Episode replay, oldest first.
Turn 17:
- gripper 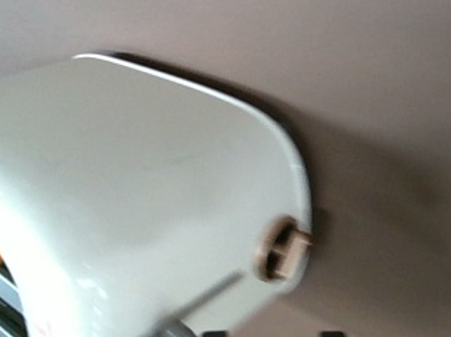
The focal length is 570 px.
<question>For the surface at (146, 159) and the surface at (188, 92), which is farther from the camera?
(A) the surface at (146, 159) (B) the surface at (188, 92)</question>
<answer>(B) the surface at (188, 92)</answer>
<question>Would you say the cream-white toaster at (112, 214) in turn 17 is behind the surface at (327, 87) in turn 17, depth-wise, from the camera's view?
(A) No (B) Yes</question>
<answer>(A) No</answer>
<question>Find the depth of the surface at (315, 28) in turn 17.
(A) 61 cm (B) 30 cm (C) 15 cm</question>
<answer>(B) 30 cm</answer>
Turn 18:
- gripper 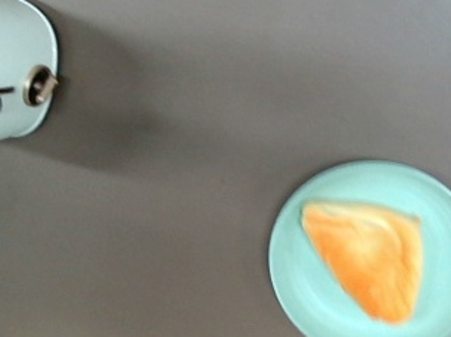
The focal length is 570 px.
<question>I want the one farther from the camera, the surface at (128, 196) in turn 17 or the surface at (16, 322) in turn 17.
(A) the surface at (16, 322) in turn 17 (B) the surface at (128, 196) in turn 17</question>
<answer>(A) the surface at (16, 322) in turn 17</answer>
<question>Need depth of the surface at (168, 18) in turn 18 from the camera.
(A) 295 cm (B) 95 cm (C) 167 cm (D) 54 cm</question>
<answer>(D) 54 cm</answer>
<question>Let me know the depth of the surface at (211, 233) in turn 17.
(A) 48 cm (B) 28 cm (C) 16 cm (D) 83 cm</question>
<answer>(B) 28 cm</answer>
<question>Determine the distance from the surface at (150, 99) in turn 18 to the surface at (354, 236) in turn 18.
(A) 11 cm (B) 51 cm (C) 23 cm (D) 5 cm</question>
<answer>(C) 23 cm</answer>
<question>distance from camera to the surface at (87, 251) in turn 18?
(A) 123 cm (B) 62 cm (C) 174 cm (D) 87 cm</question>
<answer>(B) 62 cm</answer>
